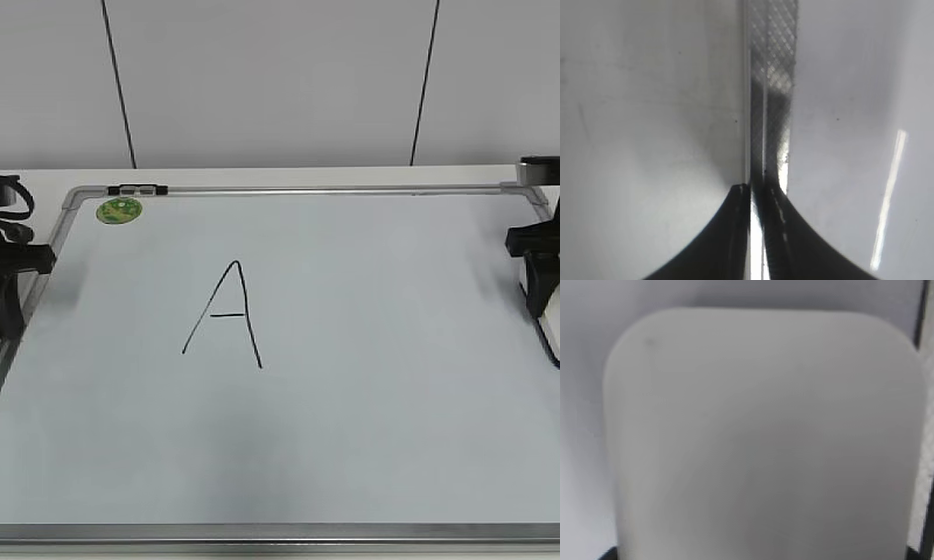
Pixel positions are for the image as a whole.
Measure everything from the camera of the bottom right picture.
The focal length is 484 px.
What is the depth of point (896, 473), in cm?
8.9
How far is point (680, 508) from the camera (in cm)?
9.2
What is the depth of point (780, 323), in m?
0.08
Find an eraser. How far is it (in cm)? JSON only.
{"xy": [761, 453], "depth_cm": 8.8}
